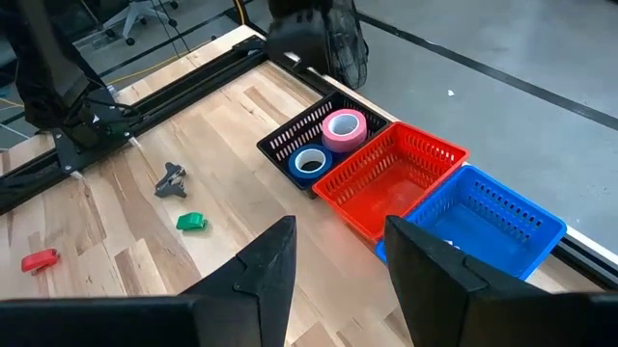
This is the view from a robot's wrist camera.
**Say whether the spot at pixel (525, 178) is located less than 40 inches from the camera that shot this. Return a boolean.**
False

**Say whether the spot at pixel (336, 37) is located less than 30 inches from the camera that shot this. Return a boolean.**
False

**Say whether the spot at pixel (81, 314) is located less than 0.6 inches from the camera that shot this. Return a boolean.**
False

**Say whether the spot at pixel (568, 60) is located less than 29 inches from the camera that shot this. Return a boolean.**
False

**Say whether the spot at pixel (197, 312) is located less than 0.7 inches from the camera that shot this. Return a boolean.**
False

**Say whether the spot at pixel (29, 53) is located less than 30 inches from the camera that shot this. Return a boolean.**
True

